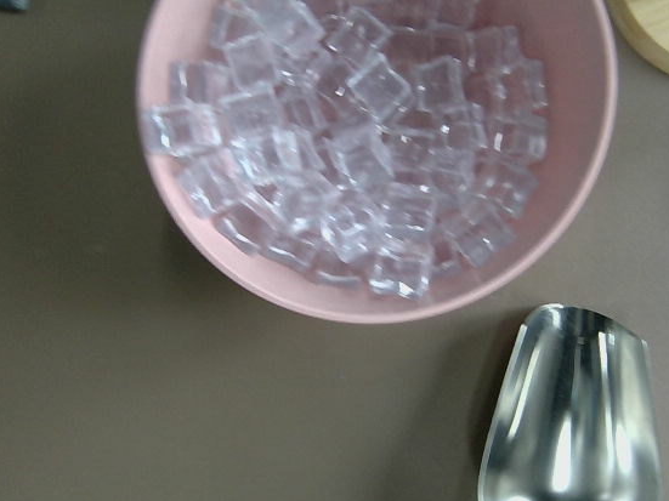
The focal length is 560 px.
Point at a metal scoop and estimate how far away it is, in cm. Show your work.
Position in the image: (571, 470)
Endpoints: (492, 423), (653, 423)
Size in the image = 653 − 492 = 161 px
Physical size ≈ 9.3 cm
Depth = focal length × physical size / size in the image = 560 × 9.3 / 161 = 32.3 cm
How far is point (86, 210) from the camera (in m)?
0.340
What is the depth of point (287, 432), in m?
0.341
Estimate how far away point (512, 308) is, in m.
0.337
